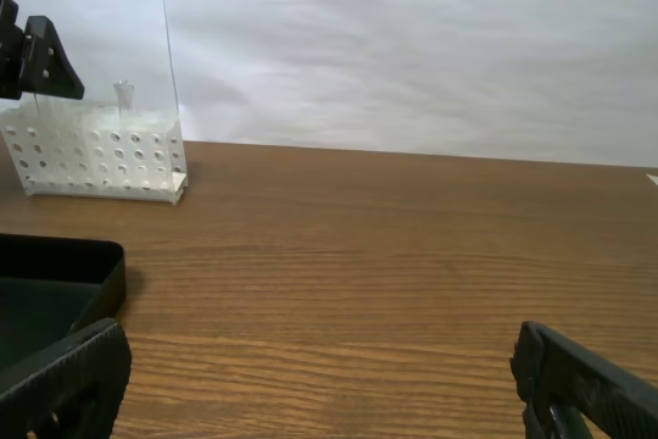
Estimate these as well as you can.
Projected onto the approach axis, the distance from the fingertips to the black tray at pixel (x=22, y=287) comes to 19.3 centimetres.
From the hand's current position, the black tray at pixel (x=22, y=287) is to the left.
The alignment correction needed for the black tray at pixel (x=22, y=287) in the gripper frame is 25.8 centimetres left and 13.4 centimetres down.
